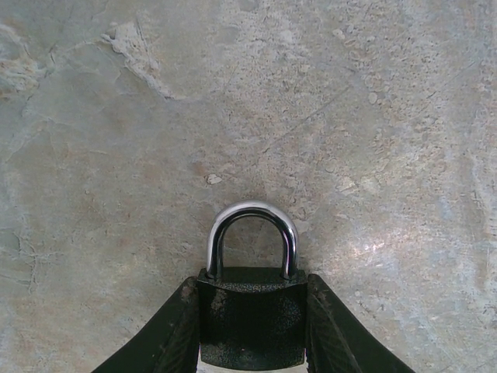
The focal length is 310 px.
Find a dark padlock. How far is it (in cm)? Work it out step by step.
Pixel: (251, 307)
Edge pixels: (197, 285), (306, 285)
Span in pixels = 306 − 197 = 109 px
Physical span ≈ 3.2 cm
Distance from the camera = focal length × physical span ÷ span in pixels = 310 × 3.2 ÷ 109 = 9.1 cm
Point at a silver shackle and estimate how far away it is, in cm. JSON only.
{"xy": [238, 210], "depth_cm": 8.8}
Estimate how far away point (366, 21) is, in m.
0.080
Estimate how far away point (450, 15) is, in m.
0.080
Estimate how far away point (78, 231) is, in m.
0.093
